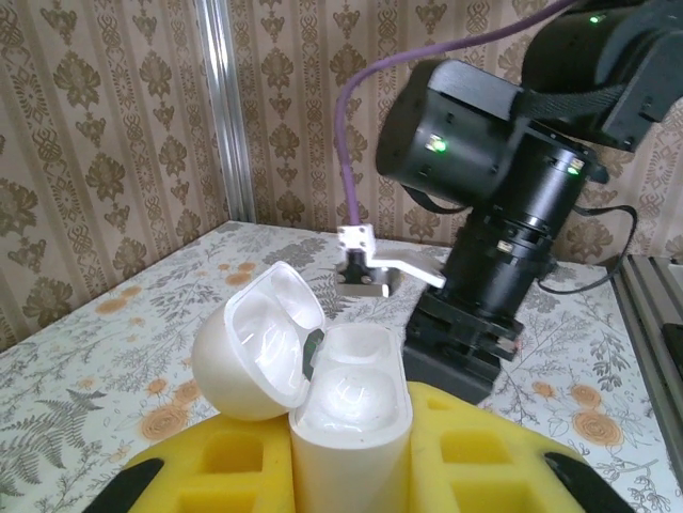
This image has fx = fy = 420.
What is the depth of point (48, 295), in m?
0.567
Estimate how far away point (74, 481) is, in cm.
34.4
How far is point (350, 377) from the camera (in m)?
0.078
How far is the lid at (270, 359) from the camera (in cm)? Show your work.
True span ≈ 2.2 cm
Edges: (226, 302), (303, 401)
Span in pixels = √((303 - 226)² + (401 - 302)²) = 125 px
Distance = focal length · true span / span in pixels = 420 · 2.2 / 125 = 7.4 cm
